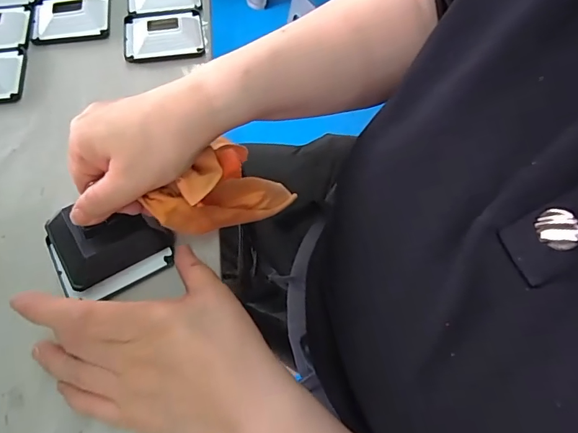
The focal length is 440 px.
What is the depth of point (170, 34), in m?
0.431
